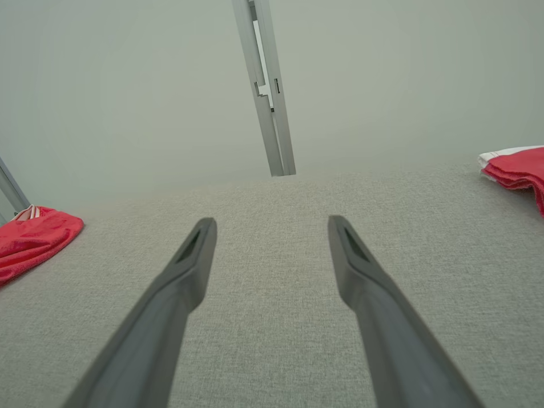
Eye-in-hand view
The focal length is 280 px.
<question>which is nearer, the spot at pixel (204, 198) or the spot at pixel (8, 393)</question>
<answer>the spot at pixel (8, 393)</answer>
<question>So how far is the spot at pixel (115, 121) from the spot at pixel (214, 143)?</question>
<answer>roughly 31.8 cm</answer>
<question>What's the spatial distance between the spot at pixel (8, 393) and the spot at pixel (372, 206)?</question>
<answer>roughly 41.1 cm</answer>
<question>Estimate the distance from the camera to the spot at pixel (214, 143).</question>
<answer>roughly 82.3 cm</answer>
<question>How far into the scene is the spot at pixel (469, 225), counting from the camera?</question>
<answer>roughly 29.1 cm</answer>
